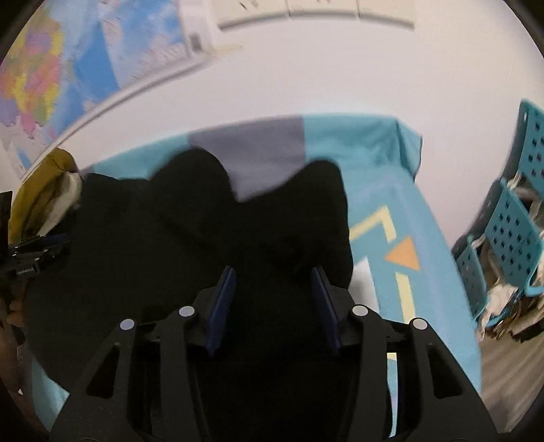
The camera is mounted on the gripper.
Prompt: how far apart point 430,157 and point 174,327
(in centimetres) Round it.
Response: 41

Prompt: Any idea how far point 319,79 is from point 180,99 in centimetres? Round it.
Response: 19

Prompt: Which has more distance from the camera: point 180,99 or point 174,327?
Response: point 180,99

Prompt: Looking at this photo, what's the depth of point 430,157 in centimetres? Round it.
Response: 28

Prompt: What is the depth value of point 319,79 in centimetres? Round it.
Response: 22

